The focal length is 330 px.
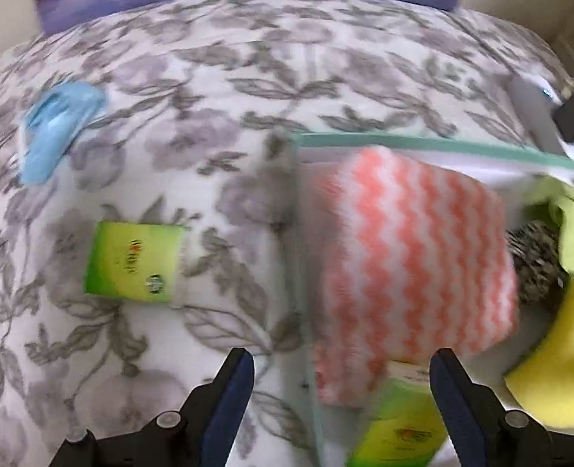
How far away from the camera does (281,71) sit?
0.272m

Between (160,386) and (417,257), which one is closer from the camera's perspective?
(417,257)

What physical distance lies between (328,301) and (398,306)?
0.034 m

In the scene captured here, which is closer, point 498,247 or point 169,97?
point 498,247

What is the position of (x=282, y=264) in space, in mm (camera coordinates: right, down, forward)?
(-3, 19, 206)

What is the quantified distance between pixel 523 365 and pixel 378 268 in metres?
0.123

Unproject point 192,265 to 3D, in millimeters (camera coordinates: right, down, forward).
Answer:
(-61, 19, 206)

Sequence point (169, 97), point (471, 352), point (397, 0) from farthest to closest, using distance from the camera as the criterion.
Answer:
point (397, 0) → point (169, 97) → point (471, 352)

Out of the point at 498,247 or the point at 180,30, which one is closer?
the point at 498,247

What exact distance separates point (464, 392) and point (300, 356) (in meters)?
0.121

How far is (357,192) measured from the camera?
0.134m

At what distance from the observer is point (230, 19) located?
0.309 m

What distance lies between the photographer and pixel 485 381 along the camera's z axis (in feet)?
0.562

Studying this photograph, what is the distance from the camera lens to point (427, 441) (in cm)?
12.9

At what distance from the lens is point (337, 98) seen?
0.260 m

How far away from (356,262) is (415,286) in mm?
29

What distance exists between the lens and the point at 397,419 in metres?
0.128

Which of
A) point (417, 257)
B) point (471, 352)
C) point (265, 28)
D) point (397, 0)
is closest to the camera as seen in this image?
point (417, 257)

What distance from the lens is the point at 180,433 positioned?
63mm

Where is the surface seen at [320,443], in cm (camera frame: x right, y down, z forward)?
(1.3, 10.4, 14.2)

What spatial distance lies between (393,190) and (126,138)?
0.718 ft

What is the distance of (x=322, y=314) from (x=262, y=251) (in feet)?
0.211

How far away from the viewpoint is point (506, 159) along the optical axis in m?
0.223
